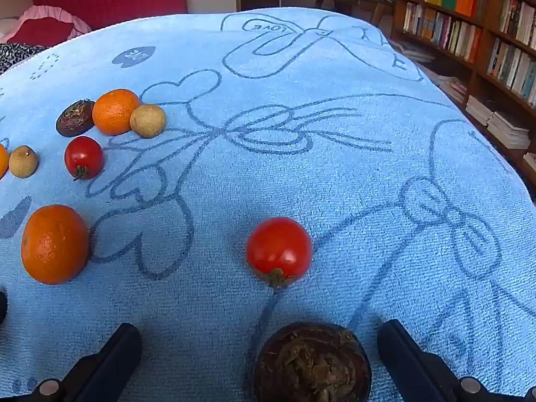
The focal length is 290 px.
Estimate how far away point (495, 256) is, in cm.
12.3
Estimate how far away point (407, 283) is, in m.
0.12
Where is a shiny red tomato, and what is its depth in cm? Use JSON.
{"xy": [279, 252], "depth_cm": 10.8}
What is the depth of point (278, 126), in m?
0.19
